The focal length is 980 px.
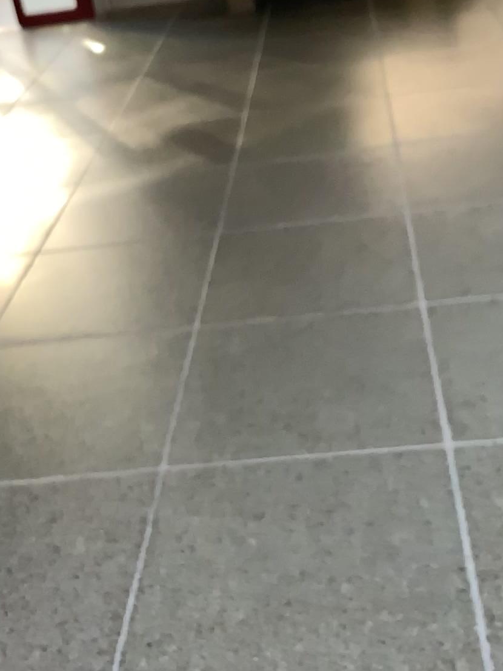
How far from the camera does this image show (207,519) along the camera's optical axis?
2224 millimetres

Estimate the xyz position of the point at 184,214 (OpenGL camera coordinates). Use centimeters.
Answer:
(-26, 46, -375)

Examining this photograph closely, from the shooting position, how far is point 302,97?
4.73 m

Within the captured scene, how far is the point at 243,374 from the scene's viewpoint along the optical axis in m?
2.71

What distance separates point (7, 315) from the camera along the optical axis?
3.24 m

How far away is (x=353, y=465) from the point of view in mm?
2302

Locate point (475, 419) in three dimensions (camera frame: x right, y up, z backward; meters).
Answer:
(0.54, -0.20, -2.37)

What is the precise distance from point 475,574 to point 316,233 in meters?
1.69

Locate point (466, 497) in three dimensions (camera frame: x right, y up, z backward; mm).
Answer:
(465, -348, -2145)

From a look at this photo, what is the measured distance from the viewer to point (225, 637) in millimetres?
1920

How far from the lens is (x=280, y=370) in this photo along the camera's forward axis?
2699 millimetres

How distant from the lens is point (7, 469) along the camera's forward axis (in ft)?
8.22

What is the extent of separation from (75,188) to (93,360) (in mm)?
1480

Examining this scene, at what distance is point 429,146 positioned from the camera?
3932mm
